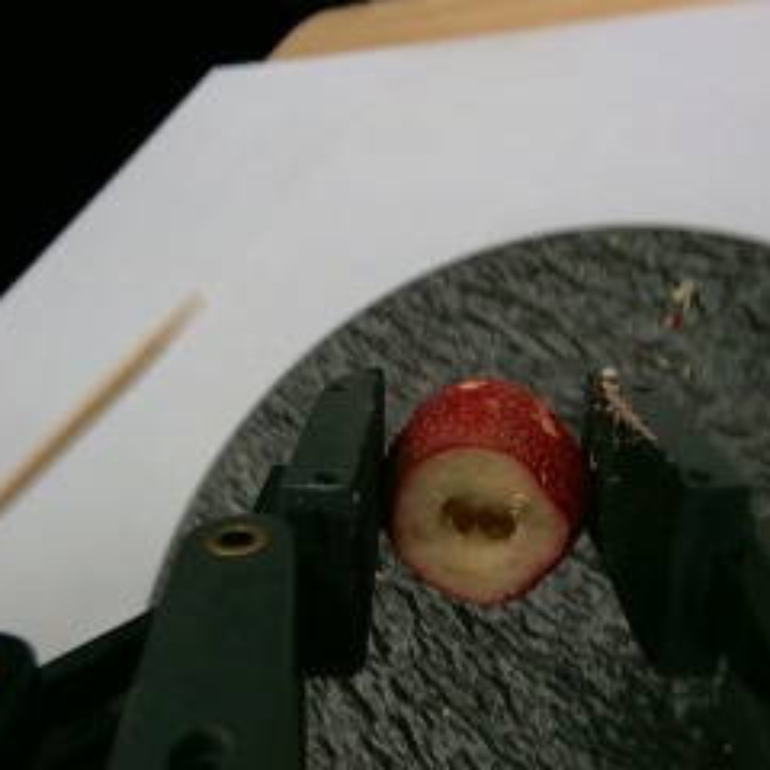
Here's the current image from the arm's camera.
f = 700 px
1. Let's figure out how wide the red hawthorn fruit near (482, 453) is. Reply in plain English.
About 30mm, judging by the image.
2. how far away is the red hawthorn fruit near (482, 453) from the camera in this shot
Reply in plain English.
It's 94mm away.
